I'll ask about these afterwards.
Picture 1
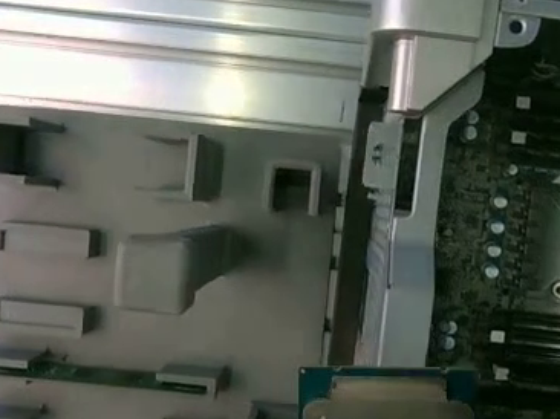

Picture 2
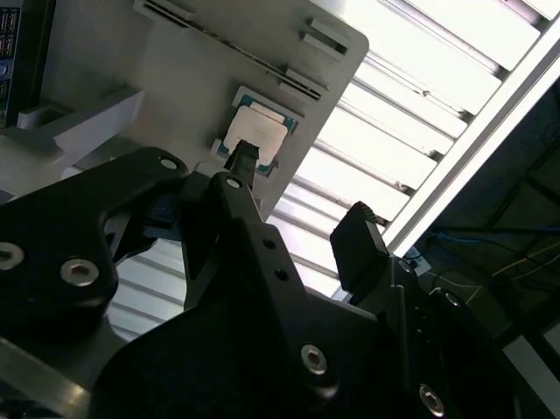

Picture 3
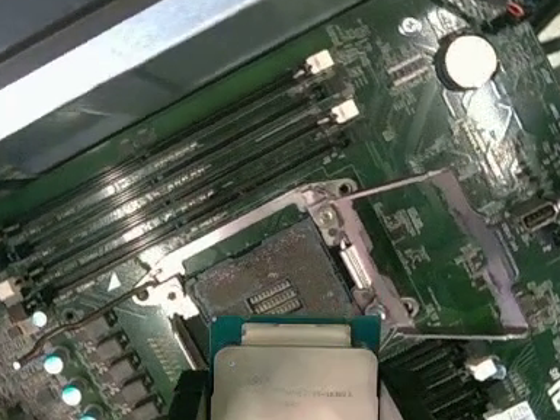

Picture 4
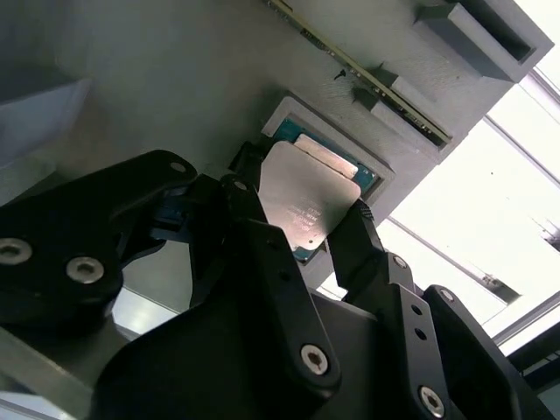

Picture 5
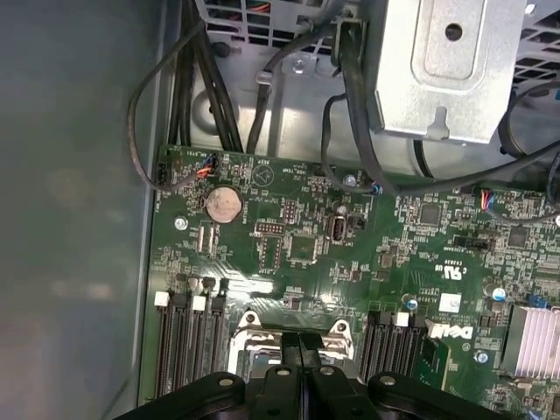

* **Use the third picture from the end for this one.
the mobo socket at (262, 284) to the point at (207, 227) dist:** 0.033 m
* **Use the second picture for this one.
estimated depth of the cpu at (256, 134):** 0.278 m
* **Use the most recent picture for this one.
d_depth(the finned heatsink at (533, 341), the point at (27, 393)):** 0.107 m
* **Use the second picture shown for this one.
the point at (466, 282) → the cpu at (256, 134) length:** 1.437 m
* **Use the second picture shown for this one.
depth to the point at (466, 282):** 1.419 m
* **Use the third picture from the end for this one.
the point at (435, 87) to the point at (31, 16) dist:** 0.184 m
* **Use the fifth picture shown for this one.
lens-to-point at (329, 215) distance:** 0.207 m
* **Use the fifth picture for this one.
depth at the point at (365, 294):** 0.213 m
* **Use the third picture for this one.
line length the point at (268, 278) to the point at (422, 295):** 0.065 m
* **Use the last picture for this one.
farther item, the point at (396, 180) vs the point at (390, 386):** The point at (396, 180)
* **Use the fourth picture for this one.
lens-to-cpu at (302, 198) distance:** 0.145 m
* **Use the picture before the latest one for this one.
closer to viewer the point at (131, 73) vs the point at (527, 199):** The point at (131, 73)
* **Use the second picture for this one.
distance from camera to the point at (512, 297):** 1.353 m
